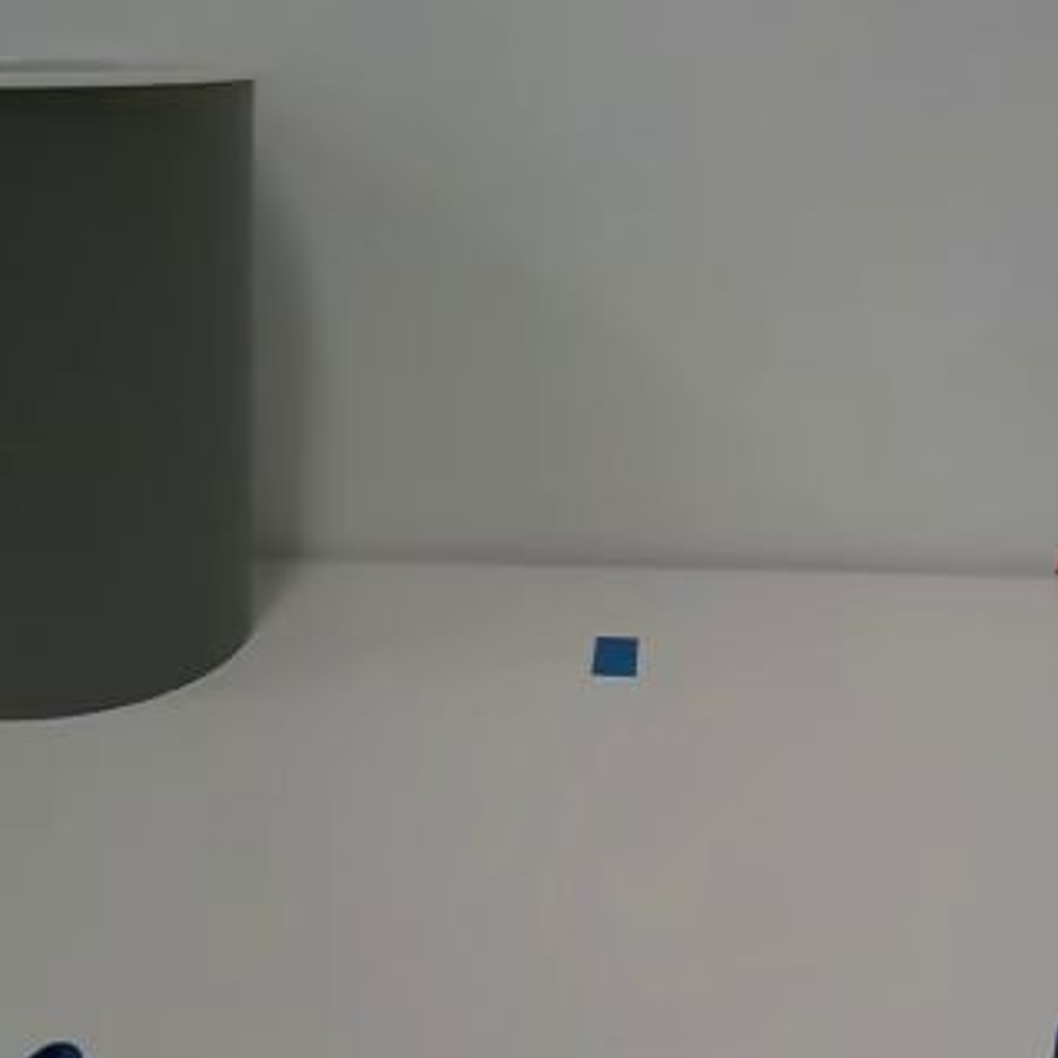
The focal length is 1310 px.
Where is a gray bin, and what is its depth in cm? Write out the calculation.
Location: (51, 389)
Edges: (18, 74), (18, 718)
Size in the image = 718 - 74 = 644 px
Real size ≈ 23.3 cm
Depth = focal length * real size / size in the image = 1310 * 23.3 / 644 = 47.4 cm
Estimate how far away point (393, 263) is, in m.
0.596
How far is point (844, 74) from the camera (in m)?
0.554
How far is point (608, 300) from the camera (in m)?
0.602
